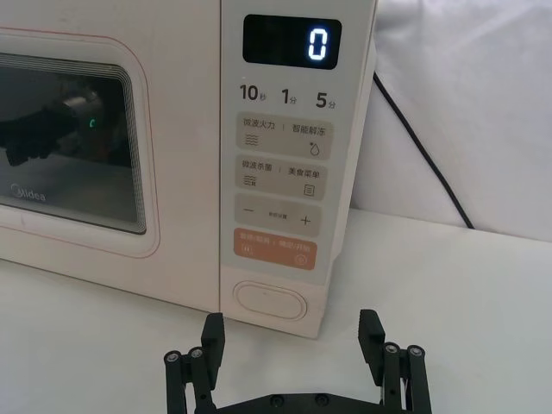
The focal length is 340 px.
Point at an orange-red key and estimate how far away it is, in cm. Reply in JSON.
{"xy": [274, 248], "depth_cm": 23.1}
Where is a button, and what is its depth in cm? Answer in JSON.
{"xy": [272, 300], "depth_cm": 25.1}
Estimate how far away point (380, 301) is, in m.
0.327
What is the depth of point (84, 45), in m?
0.207
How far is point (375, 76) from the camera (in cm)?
43.0
